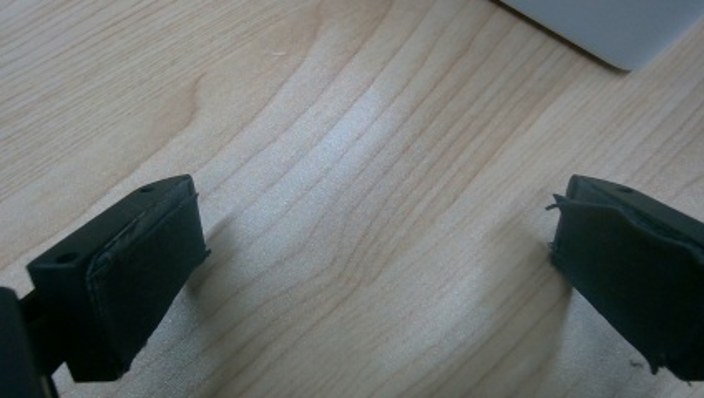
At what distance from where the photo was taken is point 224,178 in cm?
10.4

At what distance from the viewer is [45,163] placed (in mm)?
105

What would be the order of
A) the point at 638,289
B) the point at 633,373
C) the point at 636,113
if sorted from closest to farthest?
the point at 638,289 → the point at 633,373 → the point at 636,113

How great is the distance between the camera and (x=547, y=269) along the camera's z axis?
3.76 inches

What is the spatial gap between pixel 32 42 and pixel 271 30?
0.267 ft

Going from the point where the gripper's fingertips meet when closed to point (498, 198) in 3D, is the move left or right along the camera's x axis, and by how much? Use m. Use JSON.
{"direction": "right", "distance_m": 0.032}

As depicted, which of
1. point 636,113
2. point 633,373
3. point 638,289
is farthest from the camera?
point 636,113

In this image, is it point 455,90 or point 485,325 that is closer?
point 485,325

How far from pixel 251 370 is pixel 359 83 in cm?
8.9

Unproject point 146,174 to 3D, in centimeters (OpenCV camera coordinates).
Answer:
(-6.0, -0.7, 10.5)

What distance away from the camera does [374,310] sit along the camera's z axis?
0.091 meters

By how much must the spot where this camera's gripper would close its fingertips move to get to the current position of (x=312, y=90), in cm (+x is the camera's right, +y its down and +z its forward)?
(-2.3, -4.1, 0.3)

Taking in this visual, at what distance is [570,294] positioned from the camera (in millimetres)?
93

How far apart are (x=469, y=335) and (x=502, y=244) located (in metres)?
0.026

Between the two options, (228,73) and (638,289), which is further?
(228,73)

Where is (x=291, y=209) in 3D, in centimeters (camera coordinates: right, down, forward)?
(-1.6, 0.3, 10.1)

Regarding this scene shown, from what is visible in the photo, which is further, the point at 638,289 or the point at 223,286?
the point at 223,286

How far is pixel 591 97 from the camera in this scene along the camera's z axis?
0.380 feet

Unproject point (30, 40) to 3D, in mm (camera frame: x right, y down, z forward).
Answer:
(-109, -54, 122)

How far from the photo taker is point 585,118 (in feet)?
0.370

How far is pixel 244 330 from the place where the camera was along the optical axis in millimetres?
89

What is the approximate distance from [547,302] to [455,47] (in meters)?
0.086

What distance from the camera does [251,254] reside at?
0.096 metres

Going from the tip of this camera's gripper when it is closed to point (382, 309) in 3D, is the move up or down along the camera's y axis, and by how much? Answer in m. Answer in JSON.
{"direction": "down", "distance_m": 0.022}

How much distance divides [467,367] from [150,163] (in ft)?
0.339

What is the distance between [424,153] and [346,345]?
0.058 metres

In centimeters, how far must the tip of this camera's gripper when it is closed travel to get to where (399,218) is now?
1.3
